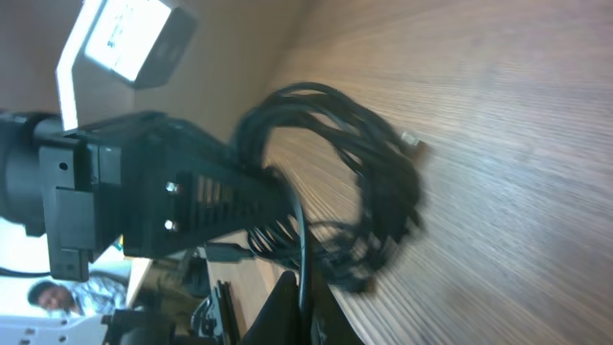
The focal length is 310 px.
1. From the camera's viewpoint, is the surface at (509, 223) closer in than the surface at (382, 311)?
Yes.
2. From the camera's viewpoint, is the surface at (222, 114) closer in than the surface at (149, 32)?
No.
3. From the camera's viewpoint, is the surface at (425, 185) closer in than the surface at (593, 309)?
No.
4. Is the surface at (464, 314) less than 100 millimeters away from where the picture was taken?
No.
